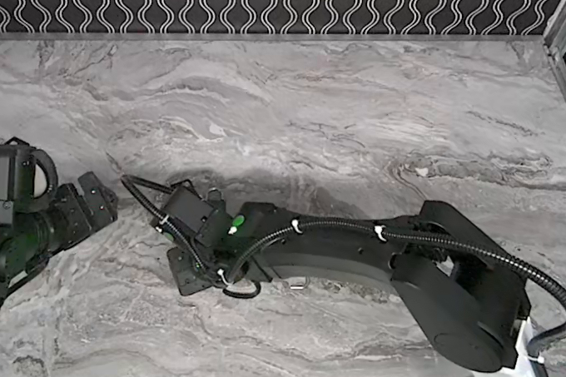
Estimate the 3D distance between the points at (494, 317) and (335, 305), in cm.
39.4
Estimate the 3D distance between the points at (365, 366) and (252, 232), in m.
0.31
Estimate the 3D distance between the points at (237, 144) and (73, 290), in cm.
35.3
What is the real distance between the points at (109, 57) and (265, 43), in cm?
30.5
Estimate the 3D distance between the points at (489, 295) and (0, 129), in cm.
84.8
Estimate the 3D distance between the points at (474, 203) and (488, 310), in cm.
50.2
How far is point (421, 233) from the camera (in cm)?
54.9
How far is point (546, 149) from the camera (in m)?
1.06
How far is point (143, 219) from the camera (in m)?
0.71
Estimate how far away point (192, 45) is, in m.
1.22
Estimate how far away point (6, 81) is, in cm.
116.0
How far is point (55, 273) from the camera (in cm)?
92.5
